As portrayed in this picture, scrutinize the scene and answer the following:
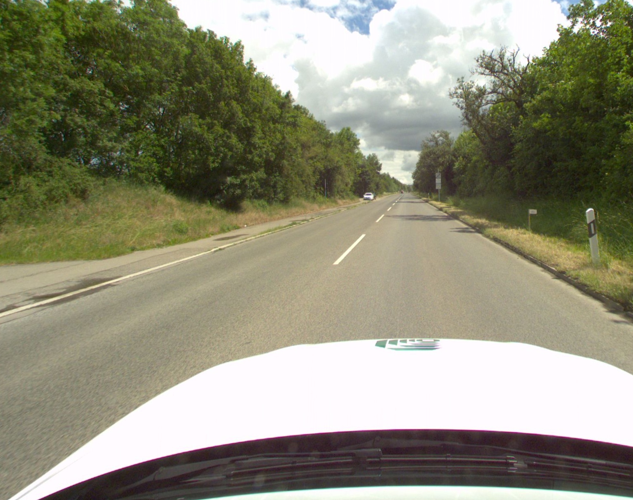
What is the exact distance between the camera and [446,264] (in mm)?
7817

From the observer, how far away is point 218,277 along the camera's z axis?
8.35 m

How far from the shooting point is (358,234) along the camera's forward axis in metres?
14.0

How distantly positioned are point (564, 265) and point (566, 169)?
1205 cm

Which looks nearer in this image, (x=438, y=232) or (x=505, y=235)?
(x=505, y=235)

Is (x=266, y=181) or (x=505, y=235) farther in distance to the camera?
(x=266, y=181)

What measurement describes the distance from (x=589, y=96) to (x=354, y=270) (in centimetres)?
1177

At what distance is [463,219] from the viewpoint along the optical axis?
1813cm

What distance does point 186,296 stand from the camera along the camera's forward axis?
7.04m

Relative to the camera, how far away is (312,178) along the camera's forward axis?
4116cm

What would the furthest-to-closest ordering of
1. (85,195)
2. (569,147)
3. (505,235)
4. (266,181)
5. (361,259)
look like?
(266,181), (85,195), (569,147), (505,235), (361,259)

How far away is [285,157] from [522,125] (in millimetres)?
17936

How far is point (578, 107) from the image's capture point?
600 inches

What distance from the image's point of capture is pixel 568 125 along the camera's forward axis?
46.5 ft

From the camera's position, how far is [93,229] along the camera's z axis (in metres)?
13.6

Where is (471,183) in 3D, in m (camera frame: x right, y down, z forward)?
(16.55, -6.83, 39.68)

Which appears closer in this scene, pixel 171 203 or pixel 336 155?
pixel 171 203

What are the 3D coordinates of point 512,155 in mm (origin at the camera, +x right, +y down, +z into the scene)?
(11320, -5302, 20796)

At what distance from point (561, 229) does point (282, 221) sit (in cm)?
1580

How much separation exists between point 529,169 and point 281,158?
19306mm

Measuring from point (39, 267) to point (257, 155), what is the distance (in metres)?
14.3

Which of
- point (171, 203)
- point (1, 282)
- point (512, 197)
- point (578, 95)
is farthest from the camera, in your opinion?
point (512, 197)

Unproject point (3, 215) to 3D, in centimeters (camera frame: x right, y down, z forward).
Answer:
(-968, -128, 1513)
